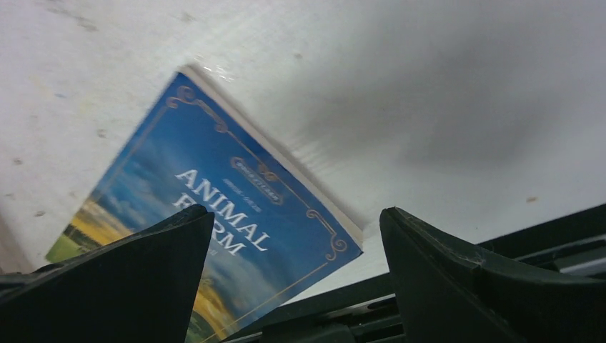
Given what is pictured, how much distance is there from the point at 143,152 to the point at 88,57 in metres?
0.060

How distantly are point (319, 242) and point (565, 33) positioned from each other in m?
0.159

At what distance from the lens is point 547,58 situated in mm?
140

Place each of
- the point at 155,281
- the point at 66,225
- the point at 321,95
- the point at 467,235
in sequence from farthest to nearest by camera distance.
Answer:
the point at 66,225 > the point at 467,235 > the point at 321,95 > the point at 155,281

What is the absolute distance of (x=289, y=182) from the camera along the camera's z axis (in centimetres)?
18.1

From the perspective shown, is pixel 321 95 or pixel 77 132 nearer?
pixel 321 95

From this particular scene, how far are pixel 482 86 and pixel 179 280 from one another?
0.521 feet

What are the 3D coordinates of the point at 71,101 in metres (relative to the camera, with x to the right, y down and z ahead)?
(-0.141, -0.043, 0.188)

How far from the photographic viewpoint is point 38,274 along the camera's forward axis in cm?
6.1

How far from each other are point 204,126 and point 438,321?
0.146 meters

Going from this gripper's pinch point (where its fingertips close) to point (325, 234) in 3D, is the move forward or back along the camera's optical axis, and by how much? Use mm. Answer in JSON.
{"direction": "forward", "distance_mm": 41}

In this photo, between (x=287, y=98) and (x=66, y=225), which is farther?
(x=66, y=225)

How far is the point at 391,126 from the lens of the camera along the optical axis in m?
0.165

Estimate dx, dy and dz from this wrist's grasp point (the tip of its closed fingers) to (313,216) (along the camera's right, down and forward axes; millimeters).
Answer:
(11, 9, 37)

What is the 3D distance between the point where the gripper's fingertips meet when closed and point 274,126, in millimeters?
52

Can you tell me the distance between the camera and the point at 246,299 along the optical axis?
22.5cm

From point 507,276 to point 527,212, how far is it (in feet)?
0.467

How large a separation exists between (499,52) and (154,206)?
21.6cm

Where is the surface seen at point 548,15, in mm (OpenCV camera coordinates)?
(108, -68, 133)

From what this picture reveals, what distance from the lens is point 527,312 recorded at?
0.054 m

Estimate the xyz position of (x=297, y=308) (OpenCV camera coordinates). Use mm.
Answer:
(-2, 108, 244)

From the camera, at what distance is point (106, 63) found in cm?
17.4

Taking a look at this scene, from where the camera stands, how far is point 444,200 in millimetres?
180

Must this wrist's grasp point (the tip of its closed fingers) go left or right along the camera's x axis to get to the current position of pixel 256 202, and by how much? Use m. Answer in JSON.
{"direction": "left", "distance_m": 0.024}

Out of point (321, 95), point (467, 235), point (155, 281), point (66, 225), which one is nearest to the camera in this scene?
point (155, 281)

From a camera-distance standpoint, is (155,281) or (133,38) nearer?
(155,281)

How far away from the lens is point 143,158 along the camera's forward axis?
19.3 centimetres
